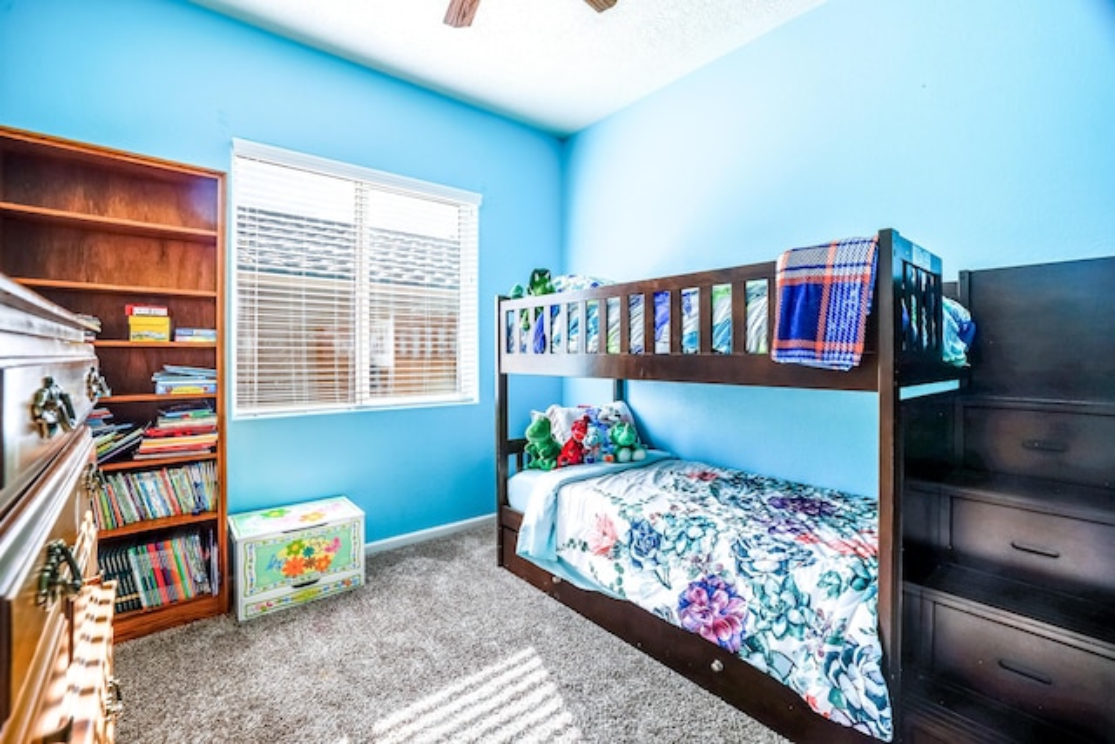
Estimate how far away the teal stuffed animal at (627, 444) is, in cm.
284.6
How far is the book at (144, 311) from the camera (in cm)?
212.5
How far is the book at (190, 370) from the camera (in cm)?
220.3
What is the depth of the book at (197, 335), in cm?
220.1
